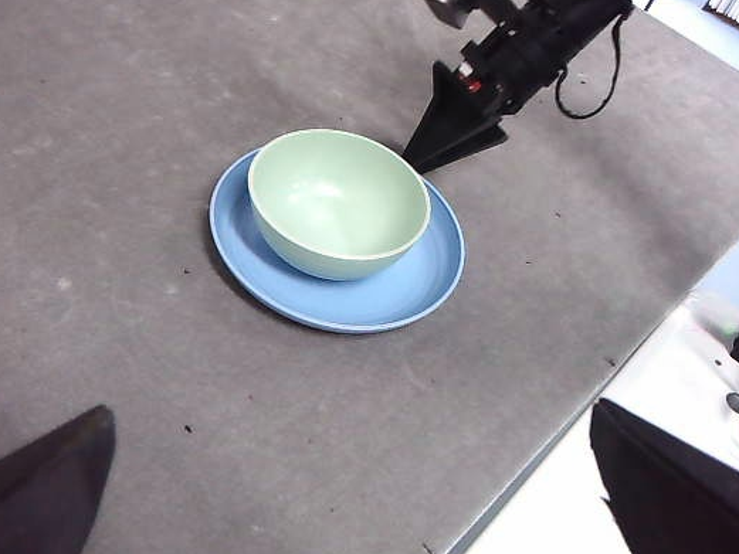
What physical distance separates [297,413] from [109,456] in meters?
0.295

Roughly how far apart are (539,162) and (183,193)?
1.168ft

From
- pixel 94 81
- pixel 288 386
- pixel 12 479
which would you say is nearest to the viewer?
pixel 12 479

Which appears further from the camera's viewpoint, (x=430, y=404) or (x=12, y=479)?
(x=430, y=404)

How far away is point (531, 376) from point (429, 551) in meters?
0.158

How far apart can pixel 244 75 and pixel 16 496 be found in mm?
593

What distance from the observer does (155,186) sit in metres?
0.509

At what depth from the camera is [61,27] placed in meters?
0.608

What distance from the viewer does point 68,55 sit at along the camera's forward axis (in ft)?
1.917

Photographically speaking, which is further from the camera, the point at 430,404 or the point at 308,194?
the point at 308,194

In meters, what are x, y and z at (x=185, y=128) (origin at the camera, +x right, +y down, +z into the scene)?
(-0.162, -0.131, 0.562)

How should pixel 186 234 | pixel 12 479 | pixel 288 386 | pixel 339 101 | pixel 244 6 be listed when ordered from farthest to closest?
pixel 244 6 > pixel 339 101 > pixel 186 234 > pixel 288 386 > pixel 12 479

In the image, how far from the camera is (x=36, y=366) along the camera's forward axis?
39.0cm

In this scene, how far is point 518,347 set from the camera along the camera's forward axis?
494 millimetres

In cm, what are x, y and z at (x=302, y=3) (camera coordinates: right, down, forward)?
(-7.8, -32.0, 74.7)

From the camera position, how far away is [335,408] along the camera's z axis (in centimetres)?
42.2

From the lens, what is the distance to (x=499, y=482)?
0.418 metres

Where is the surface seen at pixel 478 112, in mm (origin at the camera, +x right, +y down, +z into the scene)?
(90, -136, 530)

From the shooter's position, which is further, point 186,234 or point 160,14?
point 160,14

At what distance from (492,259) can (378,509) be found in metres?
0.245

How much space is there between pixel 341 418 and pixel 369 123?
32.4 cm

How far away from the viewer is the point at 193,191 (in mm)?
515

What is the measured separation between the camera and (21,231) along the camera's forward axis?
45.0cm
